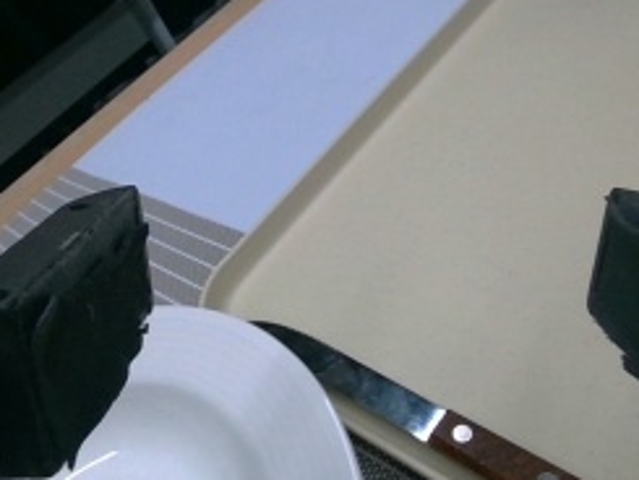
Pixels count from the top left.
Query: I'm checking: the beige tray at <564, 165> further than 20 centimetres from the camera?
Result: Yes
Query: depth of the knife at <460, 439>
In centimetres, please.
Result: 16.9 centimetres
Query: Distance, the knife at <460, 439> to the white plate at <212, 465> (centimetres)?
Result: 8.4 centimetres
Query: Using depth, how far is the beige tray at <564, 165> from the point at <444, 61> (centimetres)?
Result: 12.1 centimetres
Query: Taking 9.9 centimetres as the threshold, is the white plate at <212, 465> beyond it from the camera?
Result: Yes
